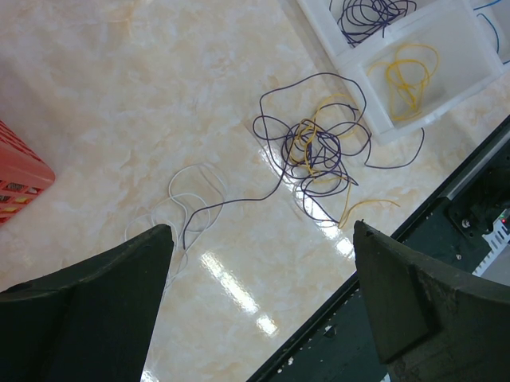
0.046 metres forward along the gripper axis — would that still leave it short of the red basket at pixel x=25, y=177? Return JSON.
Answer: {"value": true}
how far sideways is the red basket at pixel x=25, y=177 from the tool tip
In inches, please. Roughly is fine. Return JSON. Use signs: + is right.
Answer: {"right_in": -8}
